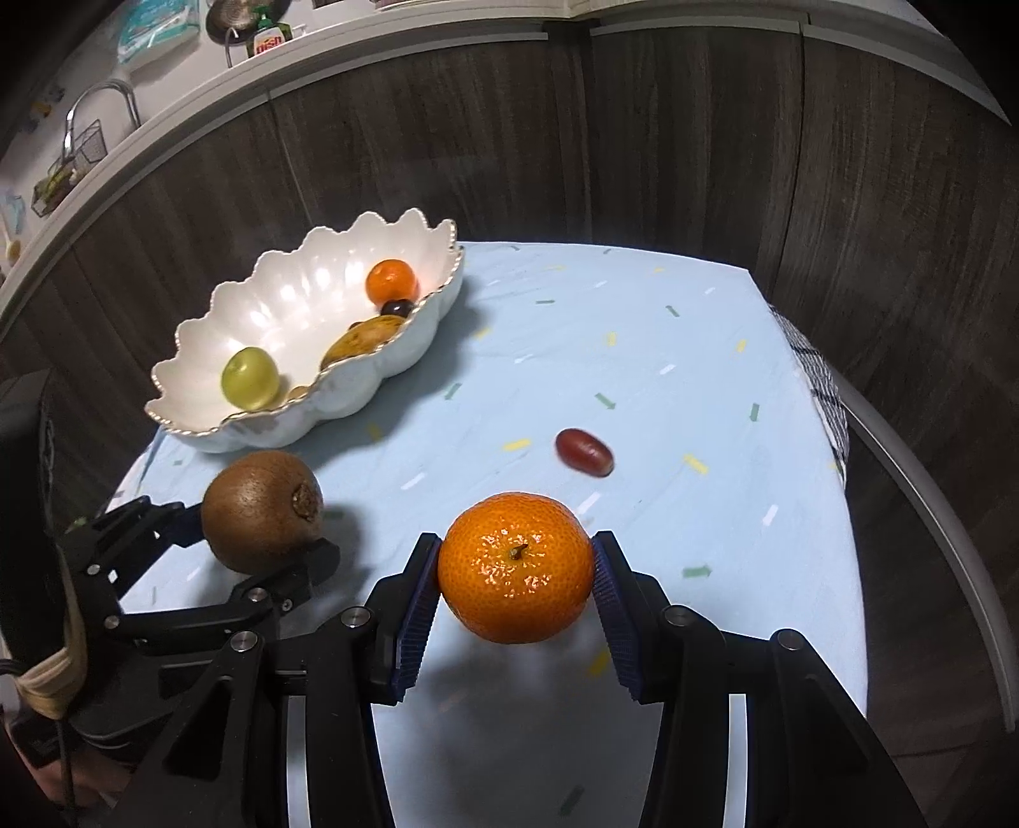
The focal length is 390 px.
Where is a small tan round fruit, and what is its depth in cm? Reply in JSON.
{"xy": [263, 504], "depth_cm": 13.0}
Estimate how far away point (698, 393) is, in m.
0.23
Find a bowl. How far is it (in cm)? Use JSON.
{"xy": [299, 300], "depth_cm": 34.8}
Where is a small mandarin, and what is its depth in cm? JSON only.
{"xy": [514, 558], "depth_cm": 9.8}
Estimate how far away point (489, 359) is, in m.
0.27
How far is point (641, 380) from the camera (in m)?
0.24
